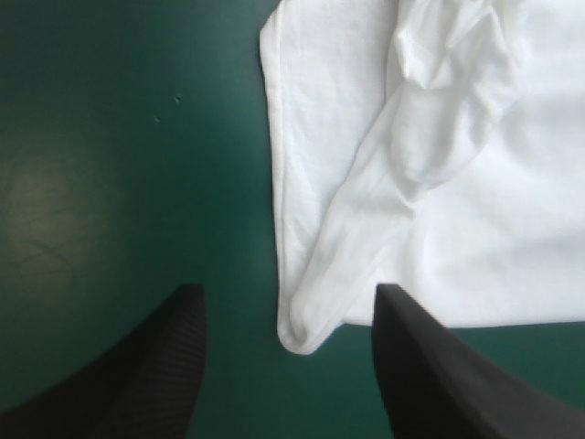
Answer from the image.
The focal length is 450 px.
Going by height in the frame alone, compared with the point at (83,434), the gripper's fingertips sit higher.
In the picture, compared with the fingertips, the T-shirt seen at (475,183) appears higher.
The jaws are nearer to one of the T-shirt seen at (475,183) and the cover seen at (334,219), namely the cover.
